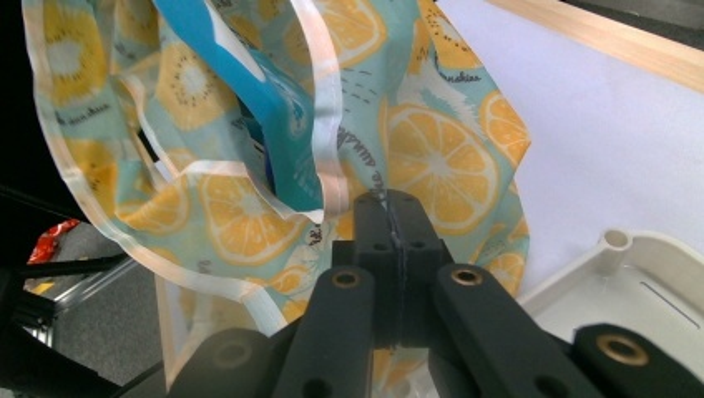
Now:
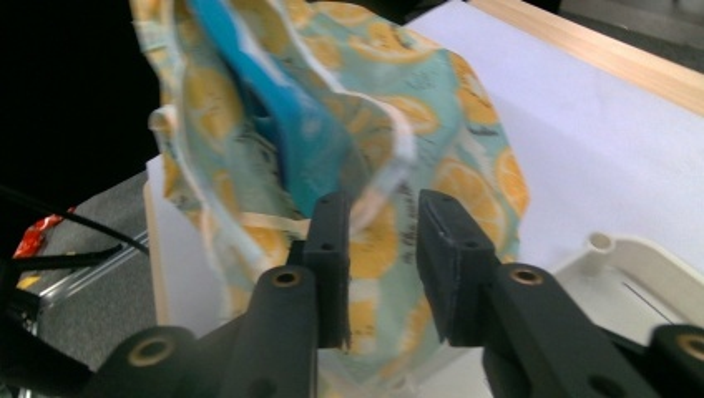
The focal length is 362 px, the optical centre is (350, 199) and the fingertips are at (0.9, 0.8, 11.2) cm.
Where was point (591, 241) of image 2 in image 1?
[606, 238]
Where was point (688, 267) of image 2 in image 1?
out of view
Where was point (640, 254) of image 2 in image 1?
[659, 251]
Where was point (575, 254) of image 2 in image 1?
[589, 252]
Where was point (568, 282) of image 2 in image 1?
[583, 282]
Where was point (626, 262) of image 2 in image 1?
[645, 260]
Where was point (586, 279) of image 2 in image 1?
[602, 278]
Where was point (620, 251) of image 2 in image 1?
[637, 248]
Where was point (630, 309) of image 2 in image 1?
[650, 310]
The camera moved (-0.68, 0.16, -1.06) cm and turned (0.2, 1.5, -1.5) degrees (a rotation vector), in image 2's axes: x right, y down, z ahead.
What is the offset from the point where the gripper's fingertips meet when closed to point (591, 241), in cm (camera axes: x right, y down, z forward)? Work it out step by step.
Match in image 1: (606, 238)
Lens distortion: small
Without the rotation = (606, 238) rotated by (-0.2, -1.5, 1.5) degrees = (591, 245)
Disparity in y = 245 - 241 = 4 px, too small to triangulate
Estimated depth ≈ 24.2 cm
Right of the camera ≈ 16.3 cm
Down from the camera ≈ 2.8 cm
Offset = (right, down, depth) - fingertips = (16.3, 2.8, 24.2) - (0.9, 0.8, 11.2) = (15.4, 2.0, 13.0) cm
Between the fingers? no
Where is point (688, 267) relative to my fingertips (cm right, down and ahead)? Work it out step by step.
Match in image 1: out of view, so can't triangulate
Estimated depth ≈ 21.4 cm
Right of the camera ≈ 20.2 cm
Down from the camera ≈ 4.1 cm
Offset = (right, down, depth) - fingertips = (20.2, 4.1, 21.4) - (0.9, 0.8, 11.2) = (19.3, 3.3, 10.2) cm
Between the fingers? no
